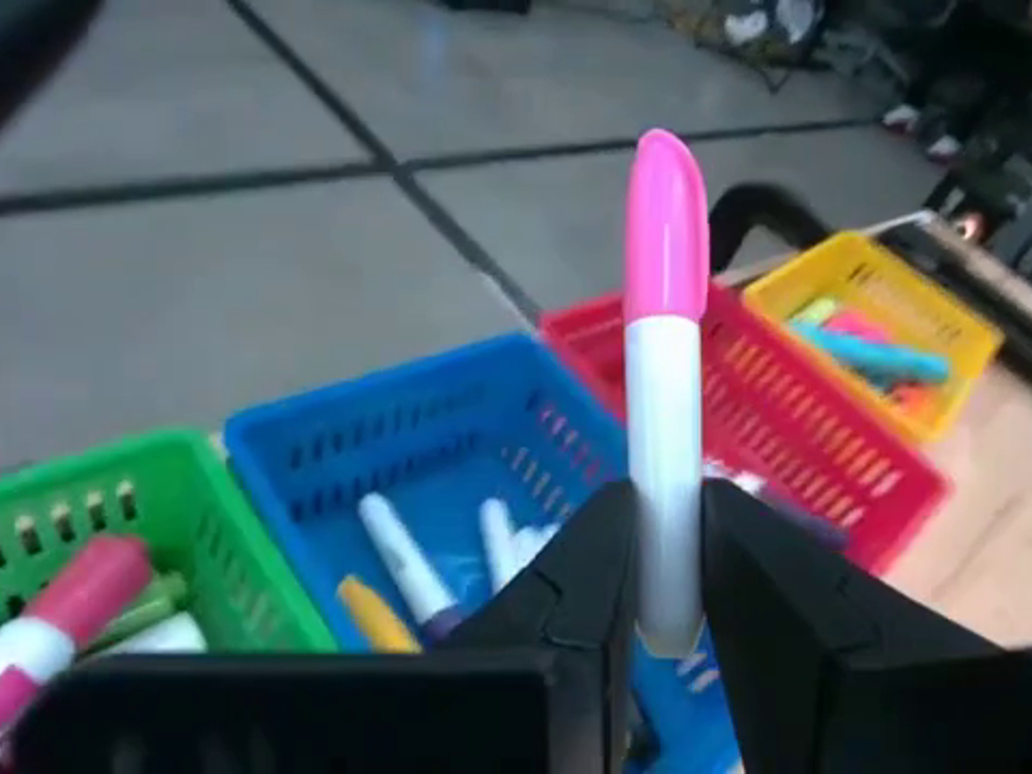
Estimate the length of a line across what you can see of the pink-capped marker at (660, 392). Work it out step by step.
Actual size ~ 1.1 cm
Opposite edges: (627, 392), (700, 394)
Size in pixels = sqrt((700 - 627)**2 + (394 - 392)**2) = 73 px
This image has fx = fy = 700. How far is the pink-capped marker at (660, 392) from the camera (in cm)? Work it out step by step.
Distance = focal length * actual size / size in pixels = 700 * 1.1 / 73 = 10.5 cm
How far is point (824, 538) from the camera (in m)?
0.297
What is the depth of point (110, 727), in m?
0.036
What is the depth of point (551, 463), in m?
0.264
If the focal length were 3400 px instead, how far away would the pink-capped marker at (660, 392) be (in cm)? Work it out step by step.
Distance = focal length * actual size / size in pixels = 3400 * 1.1 / 73 = 51.2 cm
